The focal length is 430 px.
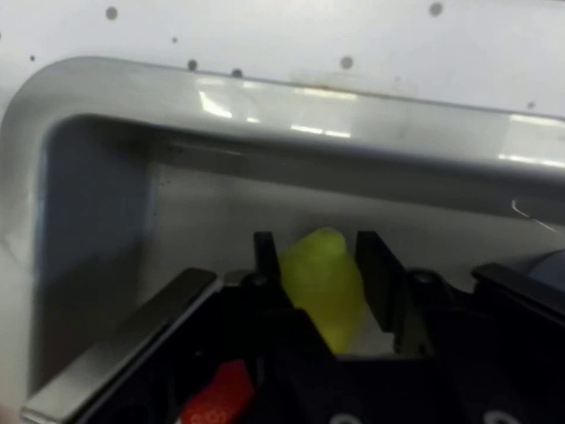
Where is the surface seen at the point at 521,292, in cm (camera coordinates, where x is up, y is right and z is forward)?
(-2.1, 6.1, 11.6)

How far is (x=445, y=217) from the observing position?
0.182 metres

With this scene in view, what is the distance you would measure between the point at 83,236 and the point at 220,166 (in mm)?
63

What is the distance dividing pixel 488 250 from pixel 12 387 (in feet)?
0.600

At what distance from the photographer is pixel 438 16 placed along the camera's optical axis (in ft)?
0.344

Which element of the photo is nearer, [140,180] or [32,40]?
[32,40]

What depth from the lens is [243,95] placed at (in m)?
0.111

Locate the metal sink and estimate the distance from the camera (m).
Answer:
(107,88), 0.114 m

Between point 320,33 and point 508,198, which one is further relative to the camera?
point 508,198

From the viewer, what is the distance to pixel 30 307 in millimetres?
132

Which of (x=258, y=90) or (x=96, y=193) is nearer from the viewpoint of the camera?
(x=258, y=90)

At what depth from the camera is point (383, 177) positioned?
181 millimetres

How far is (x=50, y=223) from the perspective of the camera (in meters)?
0.130

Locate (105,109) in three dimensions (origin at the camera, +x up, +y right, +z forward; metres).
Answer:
(0.028, -0.049, 0.117)

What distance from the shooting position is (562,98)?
0.105 m

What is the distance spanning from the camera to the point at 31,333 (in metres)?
0.134

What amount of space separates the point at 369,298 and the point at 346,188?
0.051 meters

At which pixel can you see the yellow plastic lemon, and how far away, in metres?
[324,283], 0.150 metres

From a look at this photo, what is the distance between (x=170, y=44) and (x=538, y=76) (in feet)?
0.292
